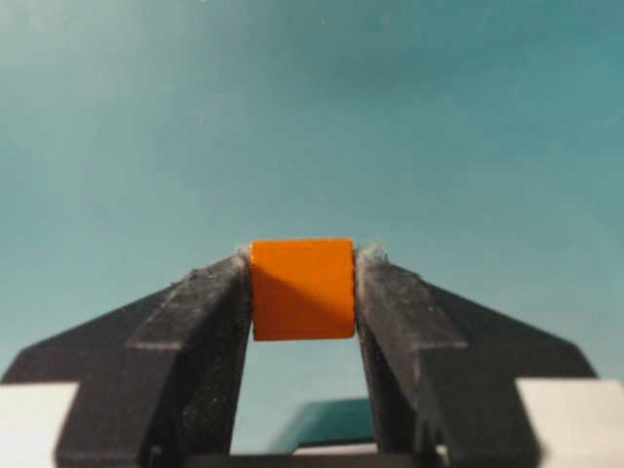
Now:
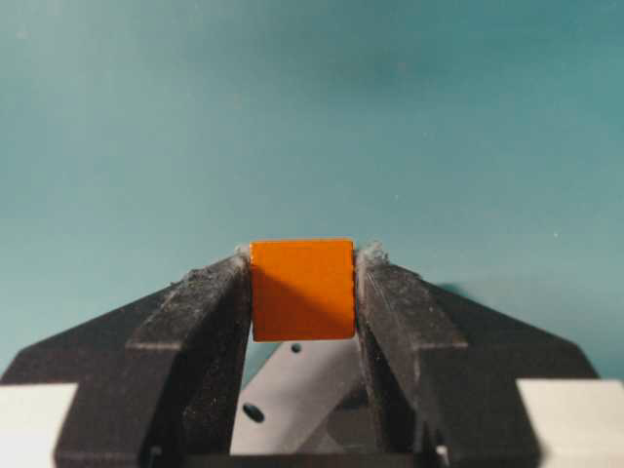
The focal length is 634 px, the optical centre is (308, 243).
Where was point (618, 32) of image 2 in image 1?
[620, 147]
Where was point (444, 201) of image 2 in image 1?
hidden
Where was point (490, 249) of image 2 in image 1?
hidden
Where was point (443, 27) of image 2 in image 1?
[442, 142]
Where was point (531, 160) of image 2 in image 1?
[534, 275]
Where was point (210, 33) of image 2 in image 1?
[207, 147]
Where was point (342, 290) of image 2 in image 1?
moved
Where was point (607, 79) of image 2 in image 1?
[610, 194]
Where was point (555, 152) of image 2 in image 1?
[558, 268]
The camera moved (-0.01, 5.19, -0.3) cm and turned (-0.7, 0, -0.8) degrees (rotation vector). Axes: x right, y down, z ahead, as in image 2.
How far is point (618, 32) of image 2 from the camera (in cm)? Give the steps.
In image 1: (620, 147)
Lens distortion: small
Without the rotation = (620, 147) rotated by (0.7, 0, 0.8) degrees = (622, 143)
Shift in y = 143 - 32 = 111 px
Pixels from centre = 143 - 243 = -100 px
Depth = (focal length * move down - pixels from centre * move ahead) / shift = (634 * 5.19 - (-100) * (-0.3)) / 111 = (3290.46 - 30) / 111 = 3260.46 / 111 = 29.4 cm
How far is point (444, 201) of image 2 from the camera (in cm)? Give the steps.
In image 1: hidden, so can't triangulate
Estimated depth: about 30.2 cm
